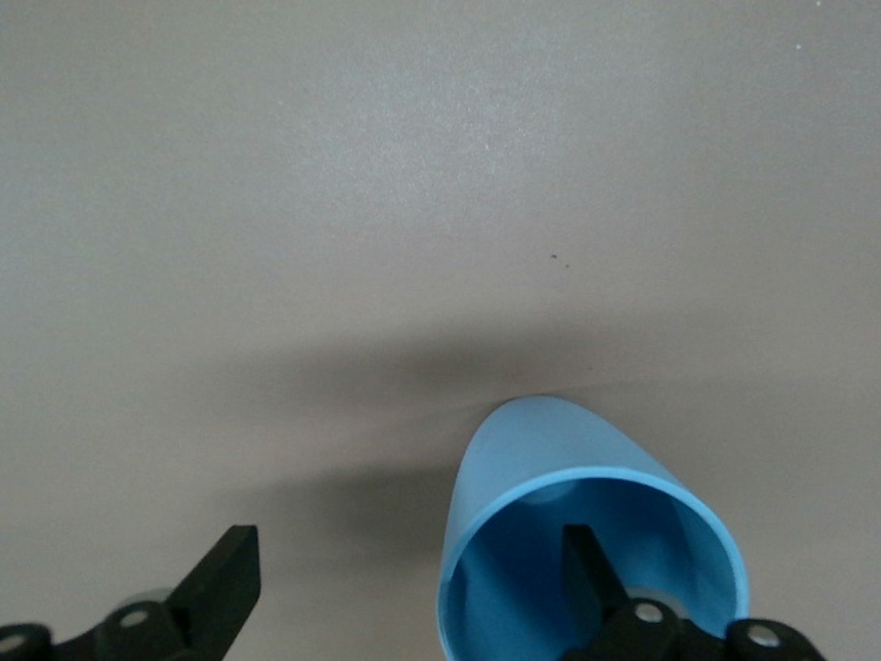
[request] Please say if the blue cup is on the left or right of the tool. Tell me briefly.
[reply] That's right.
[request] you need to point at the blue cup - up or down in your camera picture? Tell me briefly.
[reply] Shift up, then it points at the blue cup.
